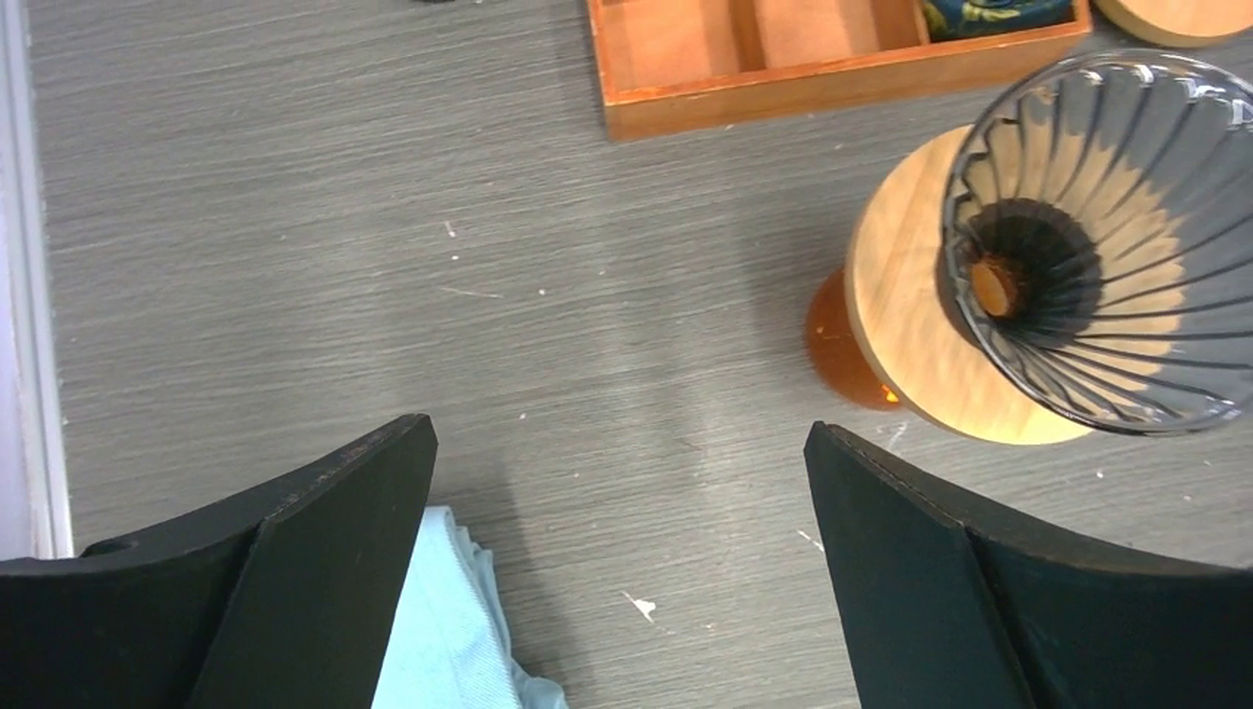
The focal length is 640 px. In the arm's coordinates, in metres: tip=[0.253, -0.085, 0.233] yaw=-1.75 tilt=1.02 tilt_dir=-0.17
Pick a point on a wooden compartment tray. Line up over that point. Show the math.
Wooden compartment tray: pixel (707, 62)
Spot straight below the gripper: (625, 444)
Gap right in the image ≈ 0.048 m
Gap up in the image ≈ 0.226 m
Image right, in the arm's axes = (cos(yaw), sin(yaw)) = (cos(-1.75), sin(-1.75)) = (-0.178, -0.984)
Image up, in the arm's axes = (-sin(yaw), cos(yaw)) = (0.984, -0.178)
Move = gap right · image right + gap up · image up = 0.048 · (-0.178, -0.984) + 0.226 · (0.984, -0.178) = (0.214, -0.087) m
New position = tip + move = (0.253, -0.085) + (0.214, -0.087) = (0.467, -0.172) m
Length of the move = √(0.214² + (-0.087)²) = 0.231 m
Already lined up (within 0.02 m)? 0.231 ≥ 0.02, so no
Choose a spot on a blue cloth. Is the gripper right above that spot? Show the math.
Blue cloth: pixel (449, 668)
Spot straight below the gripper: (625, 444)
Gap right in the image ≈ -0.082 m
Gap up in the image ≈ -0.106 m
Image right, in the arm's axes = (cos(yaw), sin(yaw)) = (cos(-1.75), sin(-1.75)) = (-0.178, -0.984)
Image up, in the arm's axes = (-sin(yaw), cos(yaw)) = (0.984, -0.178)
Move = gap right · image right + gap up · image up = -0.082 · (-0.178, -0.984) + (-0.106) · (0.984, -0.178) = (-0.090, 0.100) m
New position = tip + move = (0.253, -0.085) + (-0.090, 0.100) = (0.163, 0.015) m
Length of the move = √((-0.090)² + 0.100²) = 0.135 m
Lined up (within 0.02 m)? 0.135 ≥ 0.02, so no
